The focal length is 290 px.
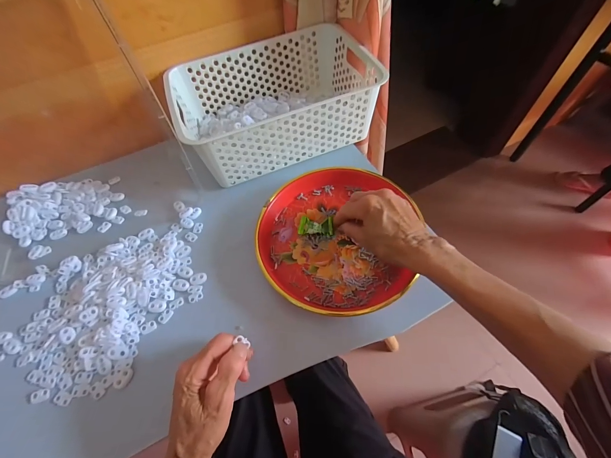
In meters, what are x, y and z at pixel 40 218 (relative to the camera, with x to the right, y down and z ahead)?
(-0.412, -0.017, 0.444)

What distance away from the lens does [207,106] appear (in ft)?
1.742

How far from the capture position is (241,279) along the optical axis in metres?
0.391

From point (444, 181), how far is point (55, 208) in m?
1.765

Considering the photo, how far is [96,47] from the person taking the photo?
1.370 ft

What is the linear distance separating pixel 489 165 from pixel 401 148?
0.463 metres

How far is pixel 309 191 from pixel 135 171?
0.311 m

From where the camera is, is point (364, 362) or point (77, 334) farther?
point (364, 362)

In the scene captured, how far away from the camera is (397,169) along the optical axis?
176.6 centimetres

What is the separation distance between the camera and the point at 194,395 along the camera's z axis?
25.9 cm

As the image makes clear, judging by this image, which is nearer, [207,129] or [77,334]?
[77,334]

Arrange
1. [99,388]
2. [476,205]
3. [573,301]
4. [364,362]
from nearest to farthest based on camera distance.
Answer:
[99,388], [364,362], [573,301], [476,205]

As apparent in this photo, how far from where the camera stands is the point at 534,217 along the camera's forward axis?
1419 millimetres

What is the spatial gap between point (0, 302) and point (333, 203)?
476 mm

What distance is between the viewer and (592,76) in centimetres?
148.3

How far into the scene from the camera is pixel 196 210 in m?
0.446

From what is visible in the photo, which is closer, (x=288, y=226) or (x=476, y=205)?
(x=288, y=226)

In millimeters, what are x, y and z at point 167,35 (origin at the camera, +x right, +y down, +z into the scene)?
(-207, -291, 428)

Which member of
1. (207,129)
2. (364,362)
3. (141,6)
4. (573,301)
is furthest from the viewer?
(573,301)

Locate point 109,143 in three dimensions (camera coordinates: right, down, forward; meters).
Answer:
(-0.403, -0.177, 0.587)

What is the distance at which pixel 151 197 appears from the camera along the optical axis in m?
0.457

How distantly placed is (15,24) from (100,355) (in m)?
0.412

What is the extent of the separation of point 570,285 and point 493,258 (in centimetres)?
35.2
